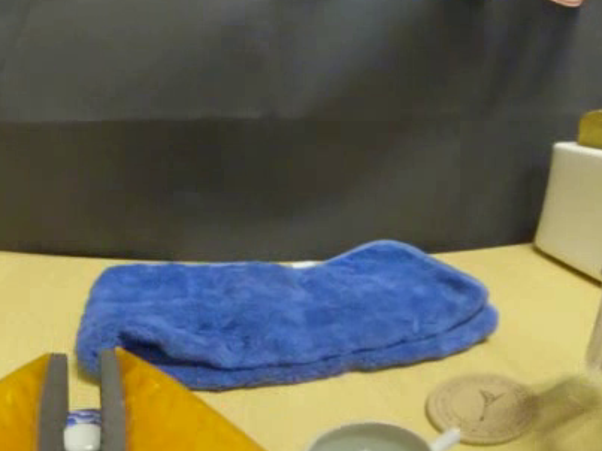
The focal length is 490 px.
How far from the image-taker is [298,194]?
1.927ft

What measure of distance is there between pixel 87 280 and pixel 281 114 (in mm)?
307

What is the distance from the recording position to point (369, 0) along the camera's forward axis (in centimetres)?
53.0

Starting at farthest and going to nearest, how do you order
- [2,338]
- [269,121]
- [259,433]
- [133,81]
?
[269,121]
[133,81]
[2,338]
[259,433]

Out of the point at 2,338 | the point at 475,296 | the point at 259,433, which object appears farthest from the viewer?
the point at 475,296

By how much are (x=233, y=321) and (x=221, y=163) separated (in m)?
0.243

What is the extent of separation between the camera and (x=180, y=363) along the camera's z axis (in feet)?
1.104

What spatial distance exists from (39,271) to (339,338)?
1.126ft

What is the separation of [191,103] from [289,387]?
35.8 cm

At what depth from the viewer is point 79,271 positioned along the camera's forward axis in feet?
1.651

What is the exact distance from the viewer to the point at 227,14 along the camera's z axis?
0.491 m

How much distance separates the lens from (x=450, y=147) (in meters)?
0.618

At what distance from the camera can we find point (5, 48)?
0.427 meters

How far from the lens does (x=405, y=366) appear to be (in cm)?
38.8

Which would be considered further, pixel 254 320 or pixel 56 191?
pixel 56 191

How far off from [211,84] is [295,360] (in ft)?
1.143

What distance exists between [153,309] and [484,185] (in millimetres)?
495

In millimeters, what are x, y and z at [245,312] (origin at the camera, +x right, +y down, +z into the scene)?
(-41, 81, 390)

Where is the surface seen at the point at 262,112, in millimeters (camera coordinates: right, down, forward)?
(-42, -146, 540)

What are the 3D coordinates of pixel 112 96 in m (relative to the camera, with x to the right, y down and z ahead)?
(-0.207, -0.165, 0.487)

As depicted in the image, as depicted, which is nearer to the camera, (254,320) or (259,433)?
(259,433)

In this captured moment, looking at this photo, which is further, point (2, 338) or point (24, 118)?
point (24, 118)

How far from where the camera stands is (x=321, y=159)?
57.9 cm
